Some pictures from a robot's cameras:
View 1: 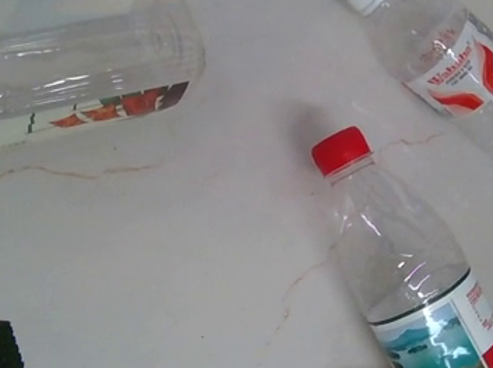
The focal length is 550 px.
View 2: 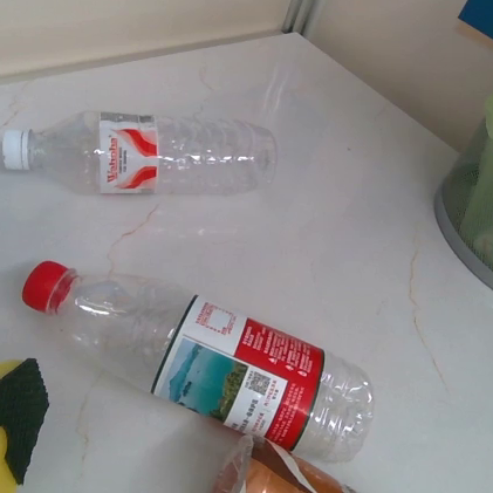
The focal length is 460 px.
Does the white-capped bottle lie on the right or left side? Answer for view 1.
right
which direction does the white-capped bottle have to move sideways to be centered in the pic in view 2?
right
